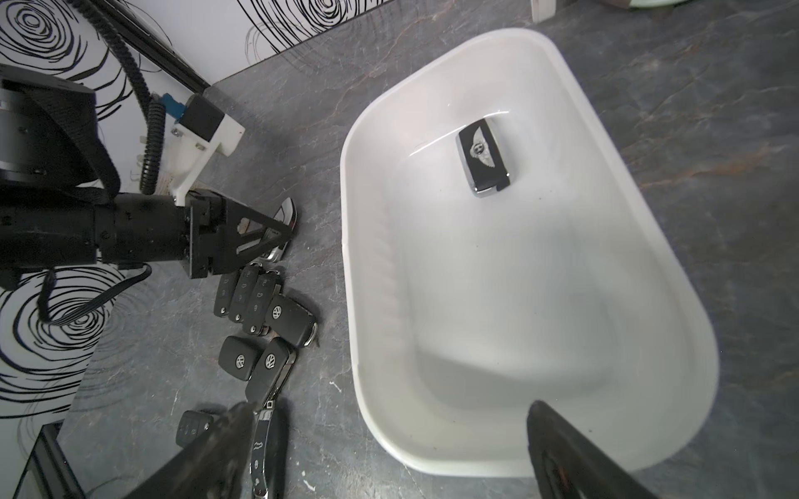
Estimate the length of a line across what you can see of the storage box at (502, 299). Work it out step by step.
Real size ≈ 16.9 cm
Endpoints: (353, 382), (653, 217)
Apparent size = √((653 - 353)² + (382 - 217)²) = 342 px
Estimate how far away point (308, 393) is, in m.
0.261
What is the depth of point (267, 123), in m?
0.458
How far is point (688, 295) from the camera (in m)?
0.110
